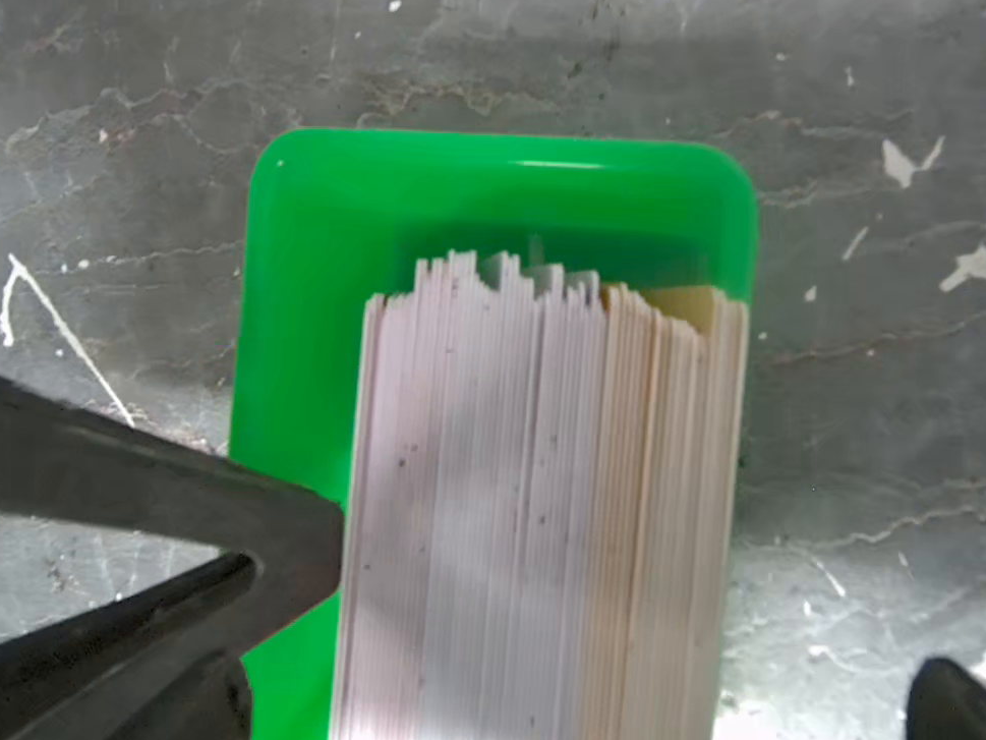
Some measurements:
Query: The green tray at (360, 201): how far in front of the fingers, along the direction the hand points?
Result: 0.074 m
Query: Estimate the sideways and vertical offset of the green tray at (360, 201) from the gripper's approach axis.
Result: Left 0.044 m / up 0.041 m
